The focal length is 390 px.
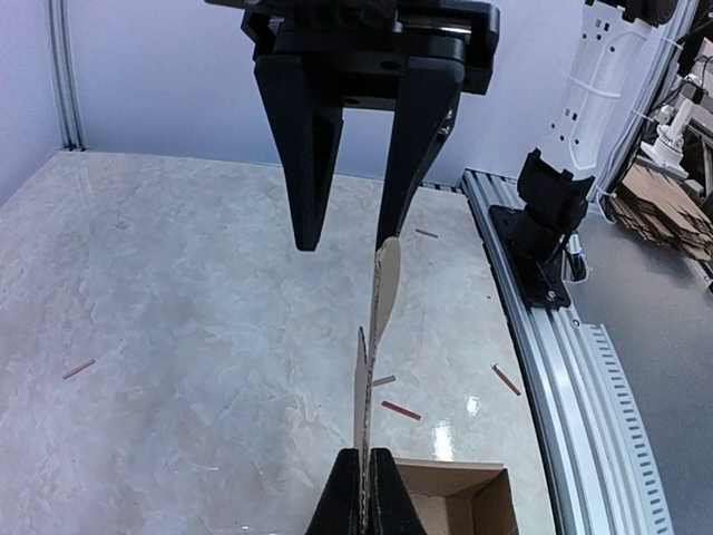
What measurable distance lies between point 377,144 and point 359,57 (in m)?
0.515

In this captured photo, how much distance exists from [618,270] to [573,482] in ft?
1.259

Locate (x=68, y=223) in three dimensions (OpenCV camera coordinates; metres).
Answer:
(-0.372, -0.058, 0.410)

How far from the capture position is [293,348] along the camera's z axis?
0.351m

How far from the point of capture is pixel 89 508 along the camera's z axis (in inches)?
8.11

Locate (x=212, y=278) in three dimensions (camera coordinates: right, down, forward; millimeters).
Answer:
(-152, 10, 393)

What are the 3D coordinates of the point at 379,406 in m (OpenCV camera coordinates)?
(0.018, 0.118, 0.324)

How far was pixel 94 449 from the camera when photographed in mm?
240

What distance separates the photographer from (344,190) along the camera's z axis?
555mm

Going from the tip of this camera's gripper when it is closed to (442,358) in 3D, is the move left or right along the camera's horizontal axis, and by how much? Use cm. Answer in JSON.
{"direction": "right", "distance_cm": 8.1}

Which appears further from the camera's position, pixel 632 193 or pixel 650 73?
pixel 632 193

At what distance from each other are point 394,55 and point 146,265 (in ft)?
1.205

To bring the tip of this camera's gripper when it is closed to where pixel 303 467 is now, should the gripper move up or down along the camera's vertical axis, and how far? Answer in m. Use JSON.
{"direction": "down", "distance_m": 0.101}

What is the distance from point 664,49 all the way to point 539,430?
0.650 meters

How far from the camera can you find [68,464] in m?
0.224

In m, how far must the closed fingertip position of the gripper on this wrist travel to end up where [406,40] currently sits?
0.133

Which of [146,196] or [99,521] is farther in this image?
[146,196]

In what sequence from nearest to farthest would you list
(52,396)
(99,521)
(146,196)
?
(99,521)
(52,396)
(146,196)

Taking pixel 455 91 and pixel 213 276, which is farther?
pixel 213 276

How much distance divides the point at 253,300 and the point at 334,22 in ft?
0.997

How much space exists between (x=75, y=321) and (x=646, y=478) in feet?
1.959

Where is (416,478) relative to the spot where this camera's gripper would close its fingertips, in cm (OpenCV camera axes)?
(4.0, 9.7, 15.3)

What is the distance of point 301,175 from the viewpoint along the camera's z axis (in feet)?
0.475

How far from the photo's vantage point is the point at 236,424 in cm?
28.8

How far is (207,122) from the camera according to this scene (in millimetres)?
591

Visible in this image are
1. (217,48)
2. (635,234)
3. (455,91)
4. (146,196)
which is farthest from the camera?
(635,234)

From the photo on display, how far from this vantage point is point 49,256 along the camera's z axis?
0.366 m
